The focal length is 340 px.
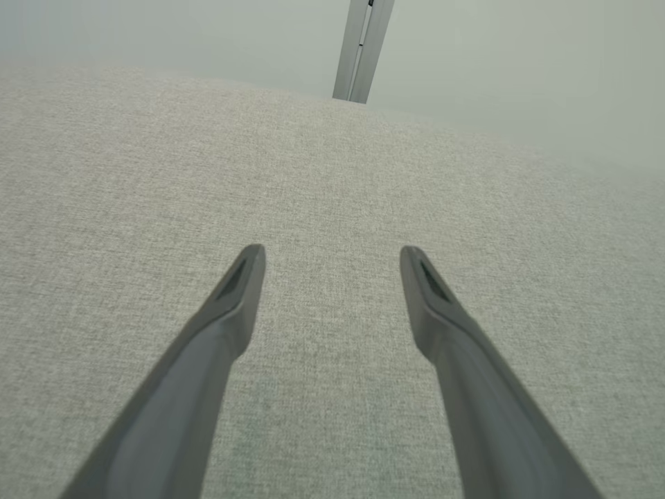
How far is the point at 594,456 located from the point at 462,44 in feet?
2.315

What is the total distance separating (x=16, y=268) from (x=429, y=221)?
235 millimetres

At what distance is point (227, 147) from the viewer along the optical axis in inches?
9.92

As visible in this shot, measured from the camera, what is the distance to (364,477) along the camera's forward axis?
0.131m

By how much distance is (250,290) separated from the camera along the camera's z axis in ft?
0.287

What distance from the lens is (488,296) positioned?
0.198 meters

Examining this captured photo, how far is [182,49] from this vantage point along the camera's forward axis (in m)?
0.620

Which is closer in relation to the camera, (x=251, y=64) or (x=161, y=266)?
(x=161, y=266)

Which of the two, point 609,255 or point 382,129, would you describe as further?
point 382,129

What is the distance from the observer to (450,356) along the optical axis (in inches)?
2.91

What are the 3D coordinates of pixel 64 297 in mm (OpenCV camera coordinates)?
(-123, 22, 149)

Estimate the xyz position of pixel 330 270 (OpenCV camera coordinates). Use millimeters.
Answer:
(-1, 11, 189)

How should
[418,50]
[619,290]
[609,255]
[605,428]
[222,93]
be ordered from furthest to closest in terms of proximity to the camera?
[418,50]
[222,93]
[609,255]
[619,290]
[605,428]

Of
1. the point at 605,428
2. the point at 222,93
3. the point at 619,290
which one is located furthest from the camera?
the point at 222,93

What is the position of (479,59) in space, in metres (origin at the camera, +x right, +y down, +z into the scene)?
(0.295, -0.380, 0.661)

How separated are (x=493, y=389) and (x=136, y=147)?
10.13 inches

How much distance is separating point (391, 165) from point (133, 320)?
8.49 inches

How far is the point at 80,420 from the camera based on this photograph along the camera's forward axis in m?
0.122

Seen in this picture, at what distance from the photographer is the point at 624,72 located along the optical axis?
0.691 m

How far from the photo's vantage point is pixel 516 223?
10.02 inches

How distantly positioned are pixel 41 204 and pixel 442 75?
717 mm

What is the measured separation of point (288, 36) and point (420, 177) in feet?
1.670

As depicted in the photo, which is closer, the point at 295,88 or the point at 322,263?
the point at 322,263
